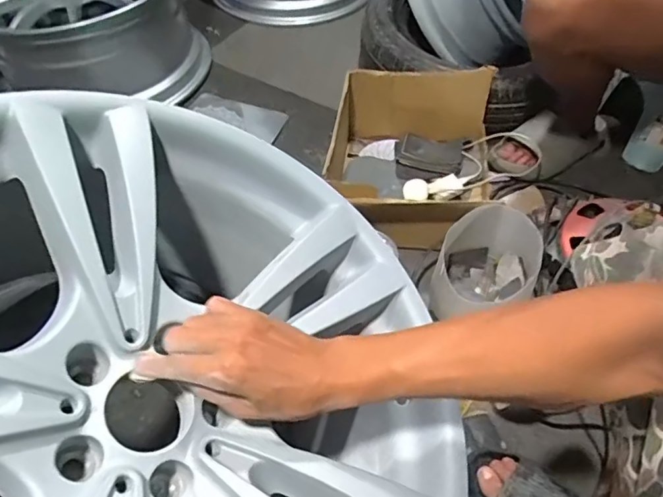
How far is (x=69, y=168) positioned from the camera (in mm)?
431

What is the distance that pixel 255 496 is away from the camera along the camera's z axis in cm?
39.7

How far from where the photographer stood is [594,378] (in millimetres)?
341

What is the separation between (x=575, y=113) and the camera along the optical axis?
3.291 ft

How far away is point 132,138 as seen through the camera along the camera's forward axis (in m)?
0.468

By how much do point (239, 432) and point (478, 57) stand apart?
948 mm

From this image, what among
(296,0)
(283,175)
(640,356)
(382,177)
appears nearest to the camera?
(640,356)

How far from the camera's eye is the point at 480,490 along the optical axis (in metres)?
0.678

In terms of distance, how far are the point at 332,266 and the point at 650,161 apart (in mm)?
806

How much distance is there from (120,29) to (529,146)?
86.6cm

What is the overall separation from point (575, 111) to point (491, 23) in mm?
234

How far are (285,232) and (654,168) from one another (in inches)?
33.49

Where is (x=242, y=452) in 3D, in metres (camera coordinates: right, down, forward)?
(-0.072, 0.166, 0.422)

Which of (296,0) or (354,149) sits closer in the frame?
(354,149)

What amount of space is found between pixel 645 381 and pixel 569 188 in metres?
0.744

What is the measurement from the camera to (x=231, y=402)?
404 millimetres

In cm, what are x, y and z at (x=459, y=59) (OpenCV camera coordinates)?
(27.1, -40.1, 110.3)

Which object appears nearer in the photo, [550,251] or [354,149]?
[550,251]

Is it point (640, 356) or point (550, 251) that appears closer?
point (640, 356)

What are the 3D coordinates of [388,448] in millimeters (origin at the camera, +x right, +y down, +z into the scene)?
(56, 195, 506)

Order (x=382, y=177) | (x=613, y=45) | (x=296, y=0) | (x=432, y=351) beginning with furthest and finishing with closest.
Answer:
1. (x=296, y=0)
2. (x=382, y=177)
3. (x=613, y=45)
4. (x=432, y=351)

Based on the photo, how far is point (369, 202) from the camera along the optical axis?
0.786 metres

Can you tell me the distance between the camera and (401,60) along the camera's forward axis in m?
1.060
